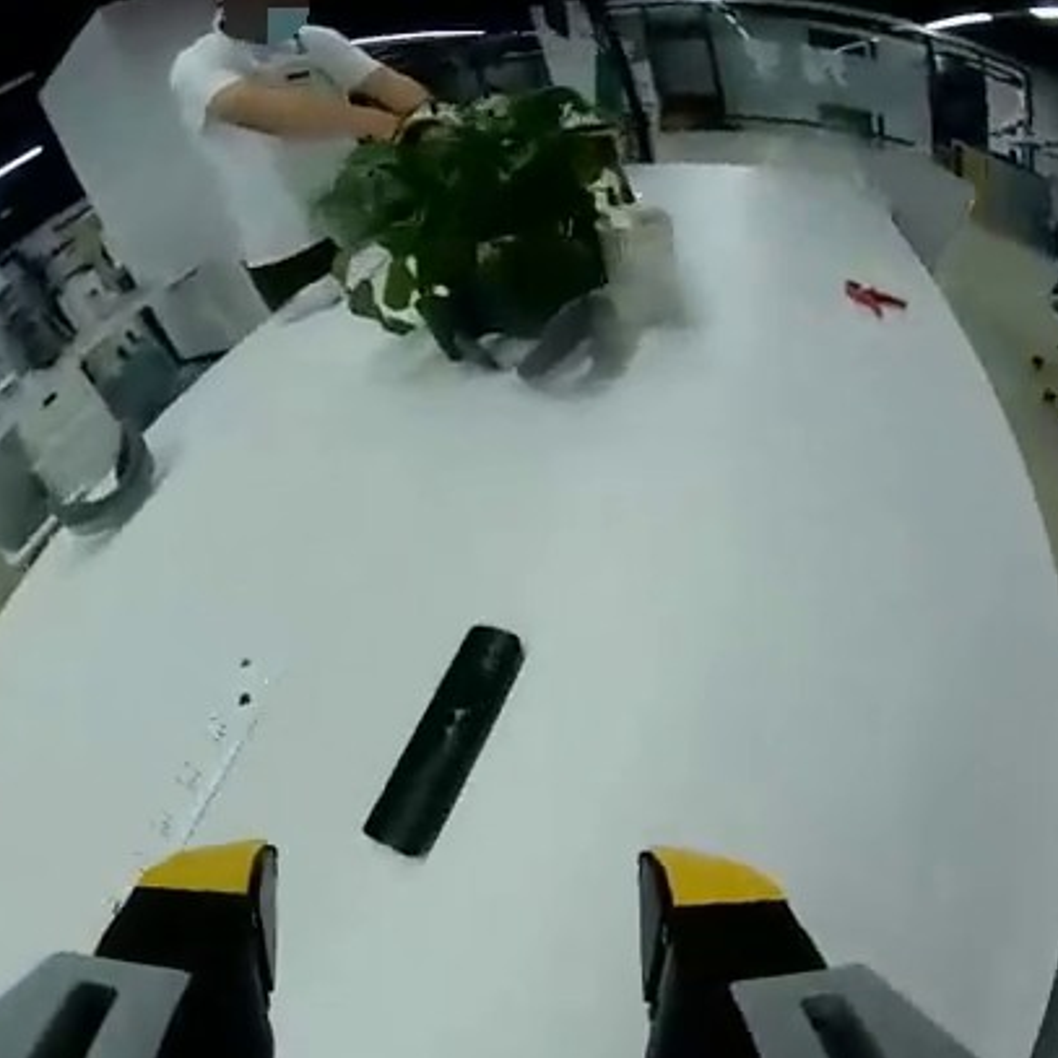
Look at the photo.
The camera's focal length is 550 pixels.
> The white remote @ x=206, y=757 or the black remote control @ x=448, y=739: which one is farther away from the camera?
The white remote.
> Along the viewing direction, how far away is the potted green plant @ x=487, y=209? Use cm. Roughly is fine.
~46 centimetres.
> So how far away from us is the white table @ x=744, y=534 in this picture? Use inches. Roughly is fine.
~14 inches.
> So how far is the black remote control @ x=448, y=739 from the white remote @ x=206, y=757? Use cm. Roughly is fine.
~19 centimetres.
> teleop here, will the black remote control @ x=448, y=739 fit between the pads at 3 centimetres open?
No.
